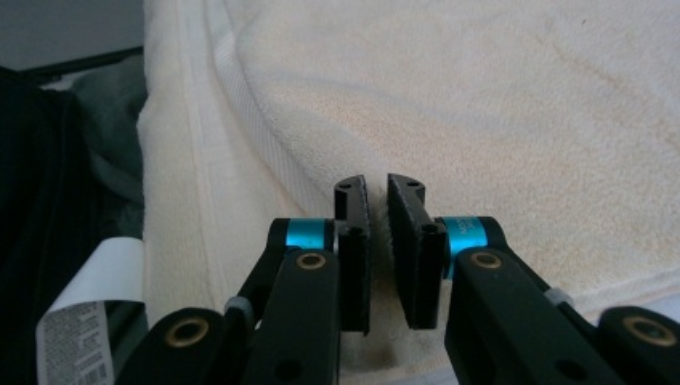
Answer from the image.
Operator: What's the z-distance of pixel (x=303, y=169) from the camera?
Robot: about 14.7 cm
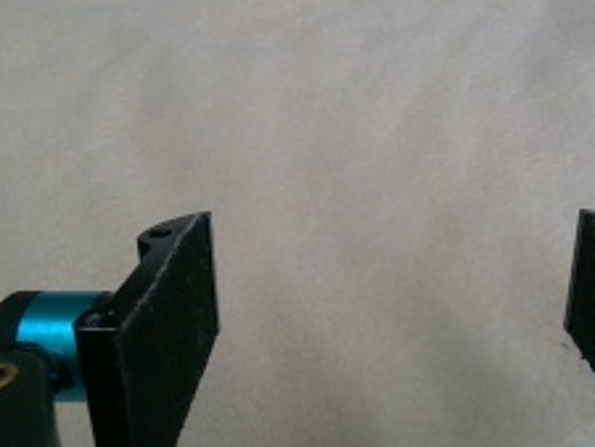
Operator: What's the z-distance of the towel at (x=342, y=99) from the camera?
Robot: about 20.0 cm
